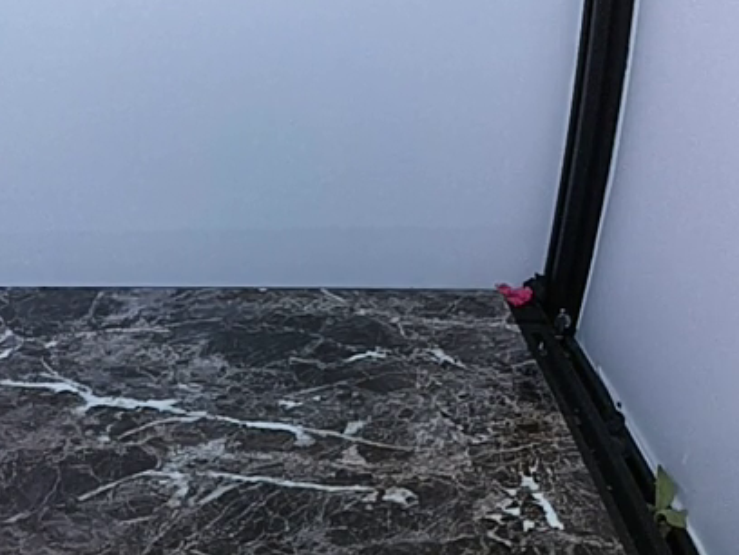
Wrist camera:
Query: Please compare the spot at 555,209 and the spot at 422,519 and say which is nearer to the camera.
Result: Closer: the spot at 422,519
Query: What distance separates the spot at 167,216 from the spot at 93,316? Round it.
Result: My estimate is 0.10 meters.
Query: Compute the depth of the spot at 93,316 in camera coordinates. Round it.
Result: Around 0.43 meters.
